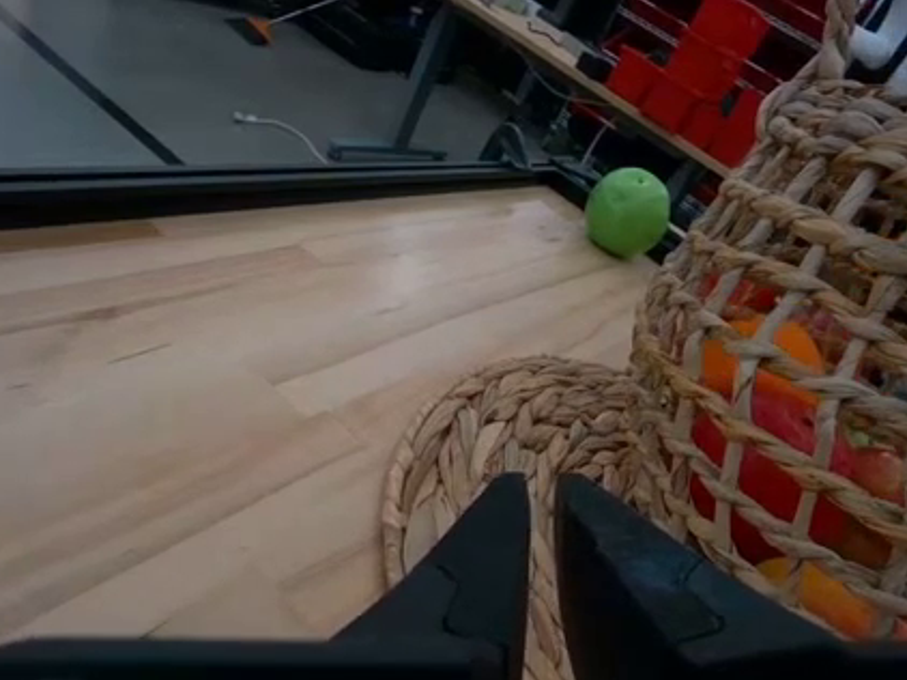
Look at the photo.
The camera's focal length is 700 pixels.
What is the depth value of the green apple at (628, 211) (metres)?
~0.661 m
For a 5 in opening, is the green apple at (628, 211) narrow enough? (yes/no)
yes
